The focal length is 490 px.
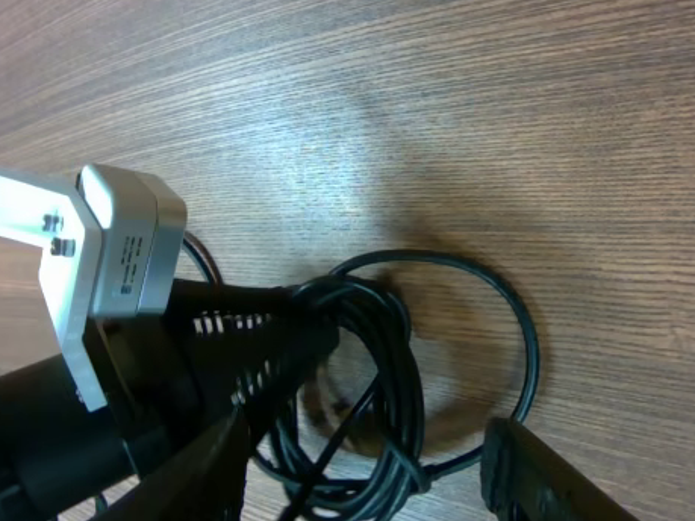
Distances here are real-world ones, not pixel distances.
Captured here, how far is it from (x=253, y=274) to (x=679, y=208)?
21.5 cm

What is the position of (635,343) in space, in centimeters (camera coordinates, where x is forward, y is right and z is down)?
(18.7, 11.3, 3.2)

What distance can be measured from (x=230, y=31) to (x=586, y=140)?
0.202 metres

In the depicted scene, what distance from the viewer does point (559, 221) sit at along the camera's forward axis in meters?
0.197

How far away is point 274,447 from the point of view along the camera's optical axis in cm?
25.9

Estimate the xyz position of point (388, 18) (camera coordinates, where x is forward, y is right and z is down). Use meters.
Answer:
(0.227, 0.019, -0.113)

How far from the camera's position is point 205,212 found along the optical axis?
30.9 centimetres

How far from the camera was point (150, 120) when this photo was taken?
327 millimetres

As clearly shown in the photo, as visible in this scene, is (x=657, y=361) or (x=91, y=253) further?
(x=657, y=361)

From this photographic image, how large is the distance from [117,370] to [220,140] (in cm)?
16.3

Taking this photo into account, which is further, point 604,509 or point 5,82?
point 5,82

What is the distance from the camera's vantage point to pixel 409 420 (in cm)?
21.7

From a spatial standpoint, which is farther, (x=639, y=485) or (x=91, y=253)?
(x=639, y=485)

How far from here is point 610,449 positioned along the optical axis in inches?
7.73

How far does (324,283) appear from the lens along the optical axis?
0.777 feet

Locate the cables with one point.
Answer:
(400,391)

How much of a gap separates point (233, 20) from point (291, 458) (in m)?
0.242

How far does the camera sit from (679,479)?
184 mm
